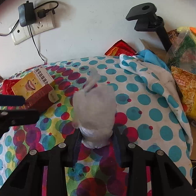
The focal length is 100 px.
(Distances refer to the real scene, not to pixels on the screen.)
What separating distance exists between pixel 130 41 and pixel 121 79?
0.145 meters

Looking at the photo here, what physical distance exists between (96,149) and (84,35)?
27.4 cm

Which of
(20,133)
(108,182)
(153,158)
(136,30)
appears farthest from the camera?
(136,30)

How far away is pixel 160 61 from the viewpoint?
19.2 centimetres

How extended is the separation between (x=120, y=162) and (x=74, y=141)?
45 millimetres

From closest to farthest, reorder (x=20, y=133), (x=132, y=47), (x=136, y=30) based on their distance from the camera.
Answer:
(x=20, y=133) < (x=136, y=30) < (x=132, y=47)

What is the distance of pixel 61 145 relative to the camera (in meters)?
0.072

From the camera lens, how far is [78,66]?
9.86 inches

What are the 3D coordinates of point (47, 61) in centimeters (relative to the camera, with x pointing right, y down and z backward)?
(-17.4, -12.6, -29.1)

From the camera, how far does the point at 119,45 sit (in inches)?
9.54

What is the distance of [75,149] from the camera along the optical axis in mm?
73

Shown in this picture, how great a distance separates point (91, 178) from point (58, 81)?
203 mm

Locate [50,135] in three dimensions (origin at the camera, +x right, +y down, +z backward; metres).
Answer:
(-0.071, 0.056, -0.127)

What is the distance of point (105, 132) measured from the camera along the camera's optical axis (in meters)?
0.090

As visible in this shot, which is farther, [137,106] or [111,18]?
[111,18]

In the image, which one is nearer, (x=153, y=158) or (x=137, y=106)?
(x=153, y=158)

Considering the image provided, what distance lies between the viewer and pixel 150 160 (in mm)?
59

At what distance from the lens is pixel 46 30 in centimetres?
20.9

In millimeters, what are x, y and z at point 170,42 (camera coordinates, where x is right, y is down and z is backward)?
(194, -151, -181)

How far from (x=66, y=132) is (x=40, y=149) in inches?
2.04

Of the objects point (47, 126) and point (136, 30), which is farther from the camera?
point (136, 30)

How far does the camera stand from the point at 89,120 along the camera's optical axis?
0.088 metres

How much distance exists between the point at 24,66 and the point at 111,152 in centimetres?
39.9
